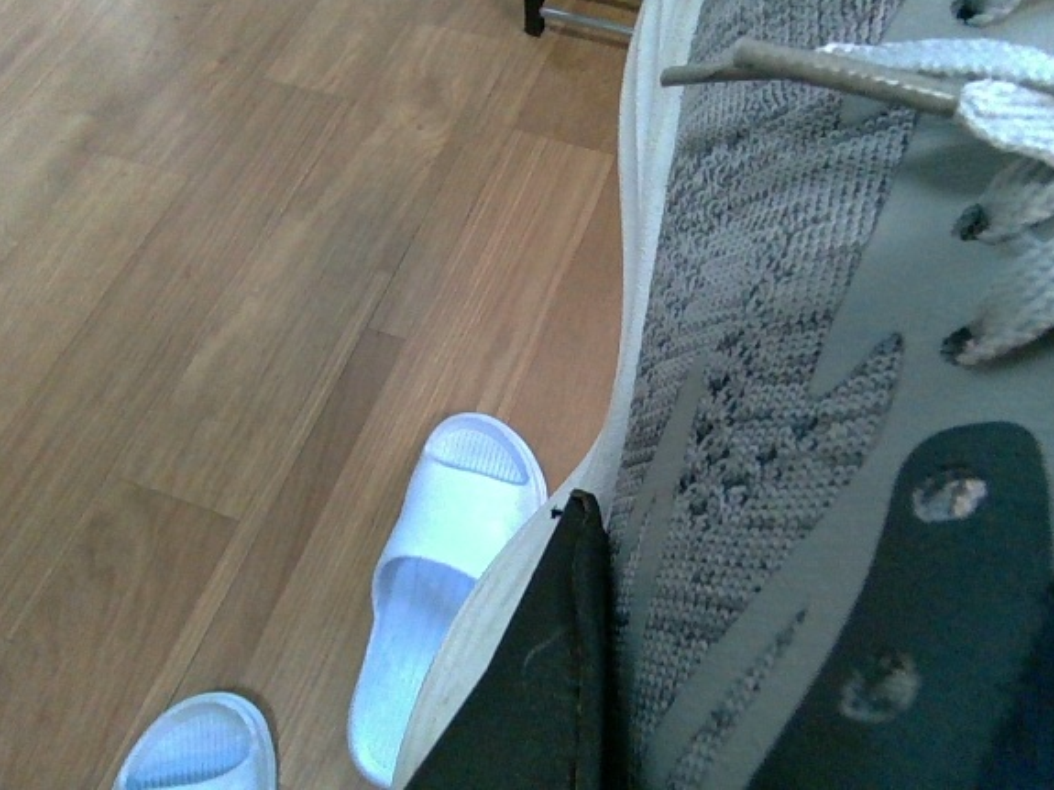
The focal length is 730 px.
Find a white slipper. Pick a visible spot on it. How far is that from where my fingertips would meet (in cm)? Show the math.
Where the fingertips would meet: at (602, 514), depth ~ 10.2 cm
White slipper: at (475, 488), depth ~ 48.9 cm
Ahead = object depth - fingertip depth = 48.9 - 10.2 = 38.7 cm
Right of the fingertips ~ -5.1 cm
Down from the fingertips ~ 6.4 cm
Straight-line distance = sqrt(ahead**2 + right**2 + down**2) = sqrt(38.7**2 + (-5.1)**2 + 6.4**2) = 39.6 cm
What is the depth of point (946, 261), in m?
0.067
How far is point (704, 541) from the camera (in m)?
0.072
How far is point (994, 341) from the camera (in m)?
0.061
